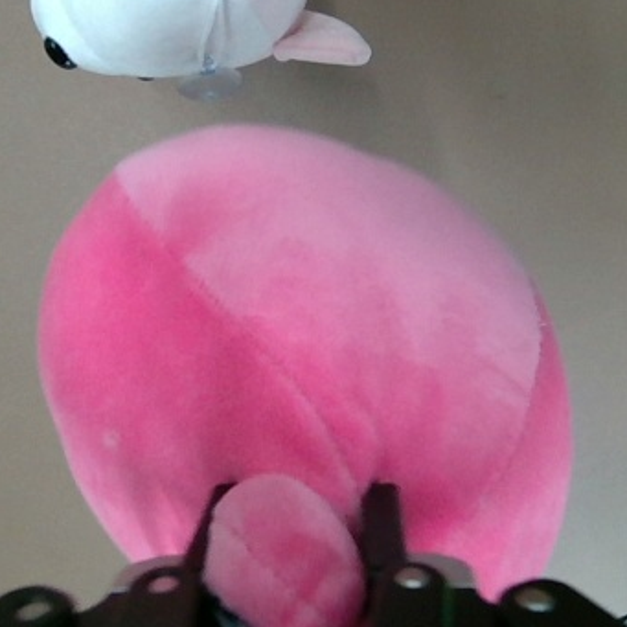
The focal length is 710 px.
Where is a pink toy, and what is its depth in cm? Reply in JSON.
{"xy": [280, 319], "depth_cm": 17.1}
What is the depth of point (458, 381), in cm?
17.4
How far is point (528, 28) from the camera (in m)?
0.506
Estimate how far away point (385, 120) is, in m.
0.505
